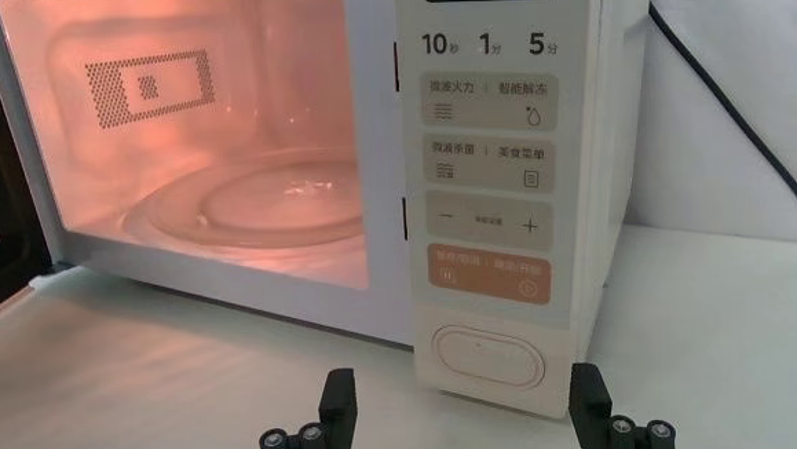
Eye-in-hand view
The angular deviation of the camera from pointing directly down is 66°.
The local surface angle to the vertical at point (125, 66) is 4°.
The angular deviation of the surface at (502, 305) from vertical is 0°.
